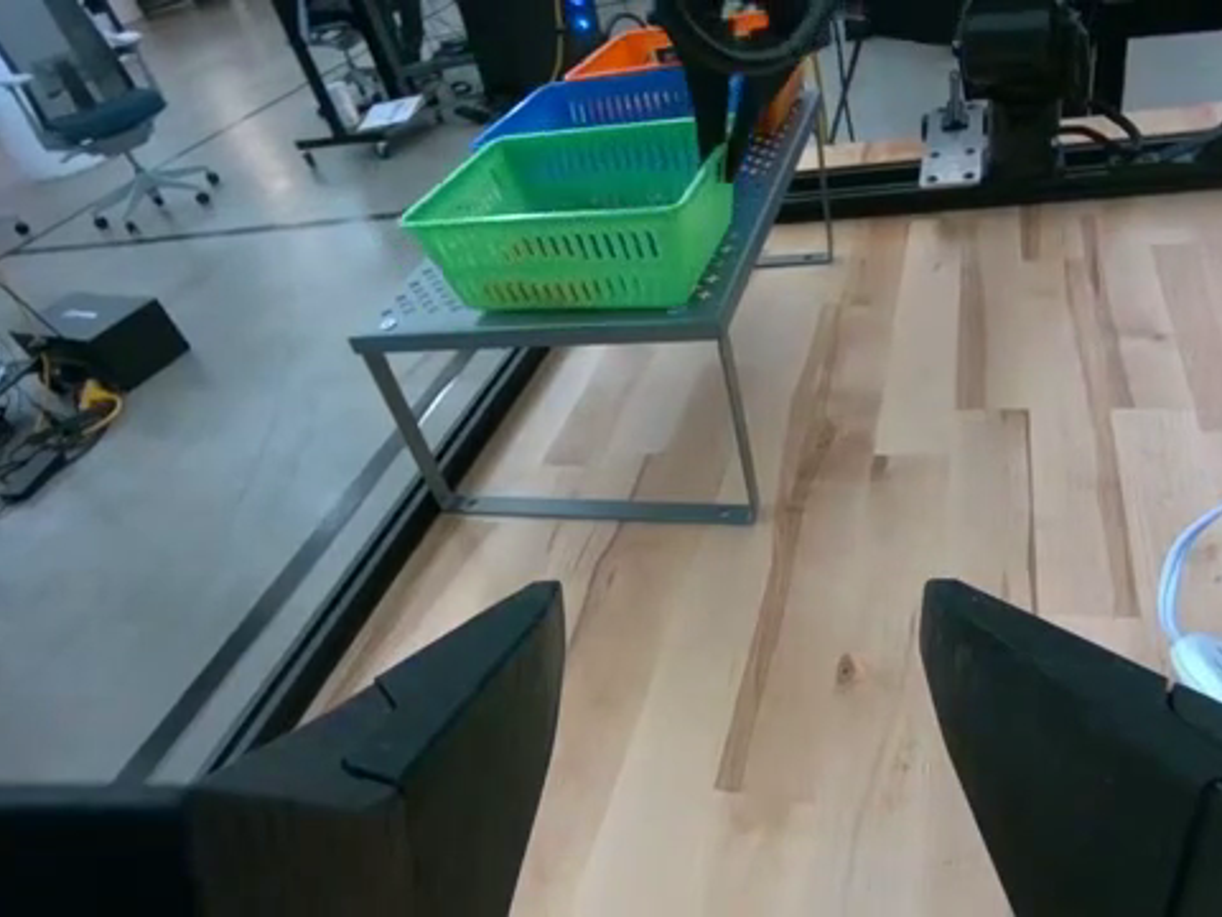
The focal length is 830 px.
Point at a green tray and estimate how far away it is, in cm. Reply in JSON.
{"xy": [574, 220], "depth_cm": 36.7}
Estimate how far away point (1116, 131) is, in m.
0.727
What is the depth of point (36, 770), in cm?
160.8
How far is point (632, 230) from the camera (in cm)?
36.3
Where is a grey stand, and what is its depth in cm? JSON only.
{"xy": [431, 322], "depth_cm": 44.6}
